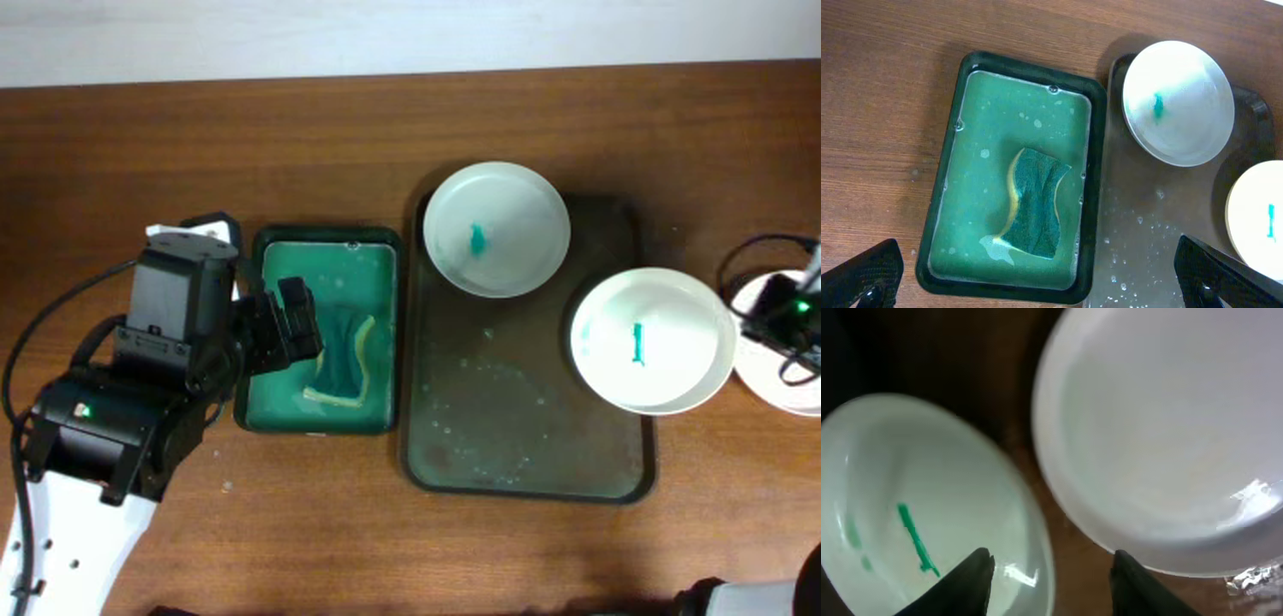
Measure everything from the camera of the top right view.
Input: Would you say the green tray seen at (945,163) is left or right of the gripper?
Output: left
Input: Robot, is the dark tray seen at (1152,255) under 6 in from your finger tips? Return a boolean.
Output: false
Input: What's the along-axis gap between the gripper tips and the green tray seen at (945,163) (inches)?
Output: 9 in
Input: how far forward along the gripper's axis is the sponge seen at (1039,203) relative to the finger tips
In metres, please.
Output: 0.20 m
